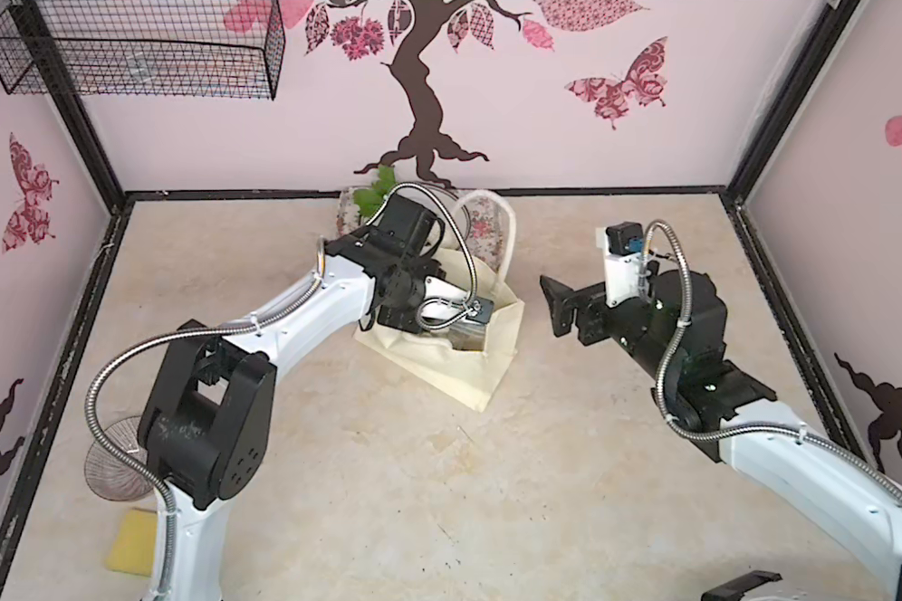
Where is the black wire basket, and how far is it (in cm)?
(71, 35), 97.7 cm
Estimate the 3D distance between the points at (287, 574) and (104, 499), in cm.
24.6
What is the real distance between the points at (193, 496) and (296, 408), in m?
0.420
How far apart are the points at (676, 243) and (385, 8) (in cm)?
61.9
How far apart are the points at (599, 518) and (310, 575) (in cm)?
37.9
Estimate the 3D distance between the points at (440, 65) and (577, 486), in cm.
67.8
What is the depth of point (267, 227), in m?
1.199
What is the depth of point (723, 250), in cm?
115.4
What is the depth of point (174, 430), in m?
0.536
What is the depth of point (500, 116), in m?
1.170
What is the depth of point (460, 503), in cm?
86.9
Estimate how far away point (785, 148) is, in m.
1.152
